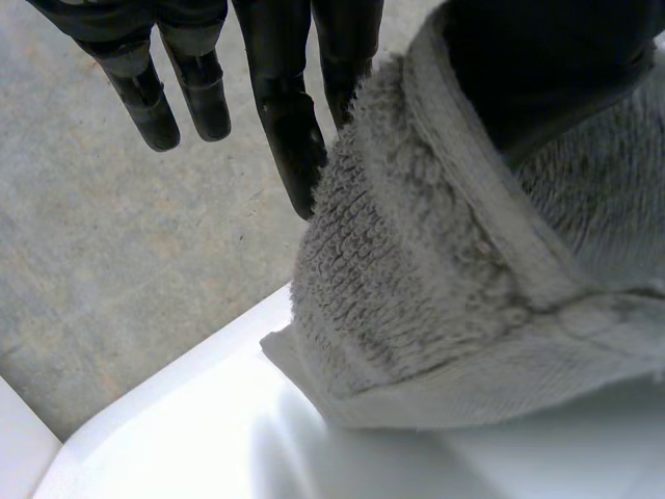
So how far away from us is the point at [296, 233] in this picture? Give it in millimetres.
654 mm
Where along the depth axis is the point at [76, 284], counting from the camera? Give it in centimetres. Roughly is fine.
56 cm
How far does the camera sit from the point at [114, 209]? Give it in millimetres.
566 mm
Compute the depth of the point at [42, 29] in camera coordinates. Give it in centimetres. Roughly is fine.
52 cm
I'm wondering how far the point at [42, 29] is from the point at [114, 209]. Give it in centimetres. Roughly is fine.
24 cm
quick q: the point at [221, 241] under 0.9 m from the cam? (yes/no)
yes
